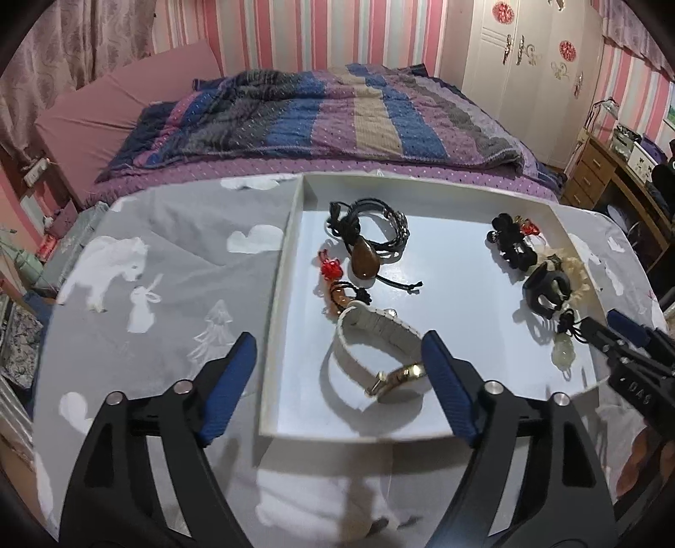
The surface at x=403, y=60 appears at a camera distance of 1883 millimetres.
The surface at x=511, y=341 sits 188 millimetres from the camera.
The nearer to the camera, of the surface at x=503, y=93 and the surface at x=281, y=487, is the surface at x=281, y=487.
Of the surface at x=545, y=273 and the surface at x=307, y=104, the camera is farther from the surface at x=307, y=104.
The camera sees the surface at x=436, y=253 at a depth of 245 millimetres.
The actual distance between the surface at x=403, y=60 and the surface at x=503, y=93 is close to 1020 millimetres.
